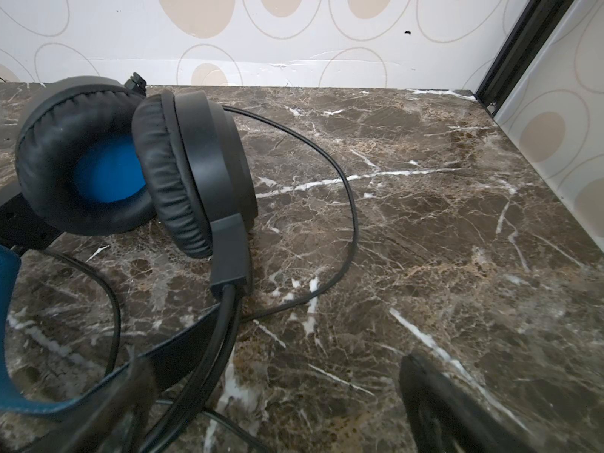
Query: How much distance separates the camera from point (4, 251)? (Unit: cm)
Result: I'd estimate 14.9 cm.
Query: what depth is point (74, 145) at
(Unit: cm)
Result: About 13.5 cm from the camera.
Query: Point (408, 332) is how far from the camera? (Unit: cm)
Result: Maybe 17.4 cm.
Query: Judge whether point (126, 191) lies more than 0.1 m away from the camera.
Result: Yes
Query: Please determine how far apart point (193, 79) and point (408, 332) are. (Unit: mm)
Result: Best guess: 423 mm.
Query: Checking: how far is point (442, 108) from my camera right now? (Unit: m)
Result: I'd estimate 0.341 m.
